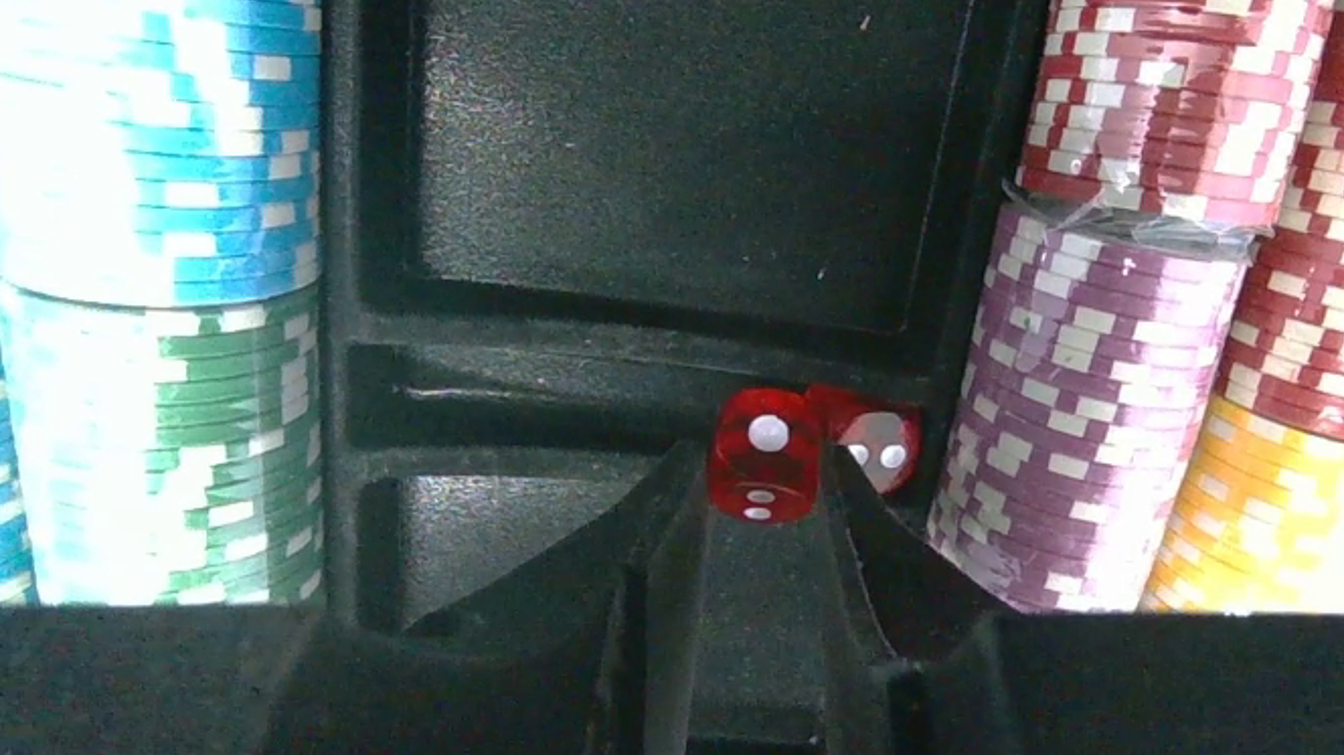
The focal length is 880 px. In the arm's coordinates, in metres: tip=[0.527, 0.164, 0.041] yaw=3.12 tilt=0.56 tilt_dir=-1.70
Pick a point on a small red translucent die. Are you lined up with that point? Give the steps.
Small red translucent die: pixel (768, 442)
Spot straight below the gripper: (759, 456)
Error right in the picture ≈ 0.002 m
Error up in the picture ≈ 0.006 m
Picture right, in the arm's axes = (cos(yaw), sin(yaw)) = (cos(3.12), sin(3.12)) = (-1.000, 0.022)
Picture up, in the arm's axes = (-sin(yaw), cos(yaw)) = (-0.022, -1.000)
Move = error right * picture right + error up * picture up = 0.002 * (-1.000, 0.022) + 0.006 * (-0.022, -1.000) = (-0.002, -0.006) m
New position = tip + move = (0.527, 0.164) + (-0.002, -0.006) = (0.525, 0.158) m
Distance to move = sqrt((-0.002)^2 + (-0.006)^2) = 0.006 m
Lined up (within 0.02 m)? 0.006 < 0.02, so yes
